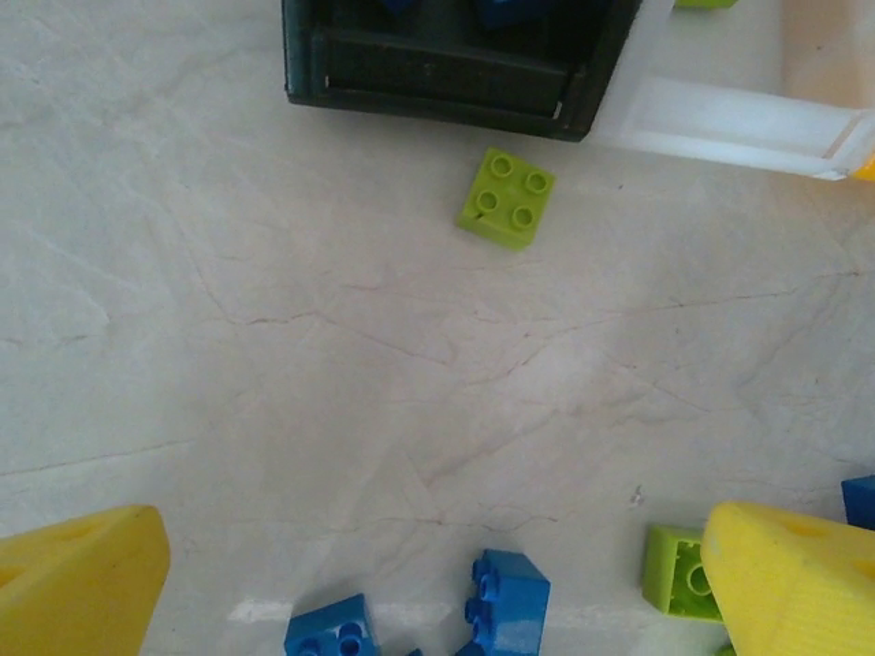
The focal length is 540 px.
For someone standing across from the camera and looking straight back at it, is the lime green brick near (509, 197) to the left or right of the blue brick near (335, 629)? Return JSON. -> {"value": "left"}
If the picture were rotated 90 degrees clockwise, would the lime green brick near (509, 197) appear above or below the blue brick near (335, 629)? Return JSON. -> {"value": "below"}
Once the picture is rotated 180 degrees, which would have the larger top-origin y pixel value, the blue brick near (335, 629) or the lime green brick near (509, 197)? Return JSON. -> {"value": "the lime green brick"}
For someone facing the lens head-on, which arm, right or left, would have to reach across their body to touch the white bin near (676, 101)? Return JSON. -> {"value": "right"}
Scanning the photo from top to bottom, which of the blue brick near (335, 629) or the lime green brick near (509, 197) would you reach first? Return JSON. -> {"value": "the lime green brick"}
